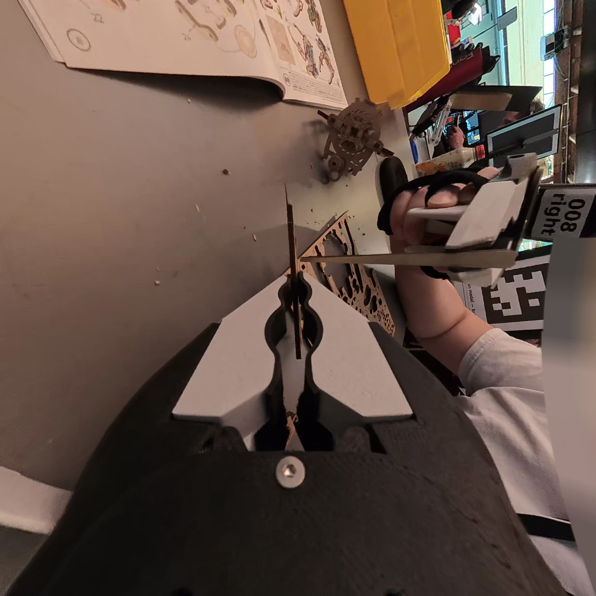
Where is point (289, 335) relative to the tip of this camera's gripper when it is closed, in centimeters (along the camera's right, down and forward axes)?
(-0.5, 4.0, 1.7)

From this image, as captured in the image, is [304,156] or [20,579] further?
[304,156]

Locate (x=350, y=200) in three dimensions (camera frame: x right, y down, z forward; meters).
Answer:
(0.060, -0.110, 0.283)

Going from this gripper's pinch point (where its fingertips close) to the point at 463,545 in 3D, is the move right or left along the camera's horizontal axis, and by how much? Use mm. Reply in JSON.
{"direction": "right", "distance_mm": 28}

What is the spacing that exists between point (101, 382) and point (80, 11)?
0.134 metres

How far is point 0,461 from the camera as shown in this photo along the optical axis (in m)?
0.067

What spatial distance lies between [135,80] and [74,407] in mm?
132

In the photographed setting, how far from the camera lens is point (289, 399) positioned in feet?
0.532

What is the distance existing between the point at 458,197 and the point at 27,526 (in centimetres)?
23.0

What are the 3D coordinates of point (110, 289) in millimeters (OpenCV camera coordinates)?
(-69, -3, 92)

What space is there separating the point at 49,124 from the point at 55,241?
0.040 metres

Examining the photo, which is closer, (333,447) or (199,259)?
(199,259)

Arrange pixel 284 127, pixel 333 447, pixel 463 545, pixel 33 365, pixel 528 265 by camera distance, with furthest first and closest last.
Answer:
pixel 528 265
pixel 284 127
pixel 333 447
pixel 33 365
pixel 463 545

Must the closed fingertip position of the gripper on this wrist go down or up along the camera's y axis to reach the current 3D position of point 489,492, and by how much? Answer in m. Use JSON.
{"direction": "down", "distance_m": 0.053}

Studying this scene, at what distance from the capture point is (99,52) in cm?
9.5

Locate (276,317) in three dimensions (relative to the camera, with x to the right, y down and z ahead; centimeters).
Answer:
(-0.9, 0.8, 10.1)

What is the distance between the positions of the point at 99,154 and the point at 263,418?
0.366ft

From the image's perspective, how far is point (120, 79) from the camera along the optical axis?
10.2 centimetres

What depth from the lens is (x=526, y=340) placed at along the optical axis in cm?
64.1

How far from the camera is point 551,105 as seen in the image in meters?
4.535

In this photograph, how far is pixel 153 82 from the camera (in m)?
0.114

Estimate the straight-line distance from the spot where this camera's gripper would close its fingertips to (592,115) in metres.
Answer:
7.033

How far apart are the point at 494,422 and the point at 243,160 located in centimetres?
37.3

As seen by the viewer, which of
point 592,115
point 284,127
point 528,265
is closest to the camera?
point 284,127

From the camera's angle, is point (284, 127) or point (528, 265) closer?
point (284, 127)

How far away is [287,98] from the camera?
0.641 feet

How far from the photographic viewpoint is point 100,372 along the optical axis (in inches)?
3.41
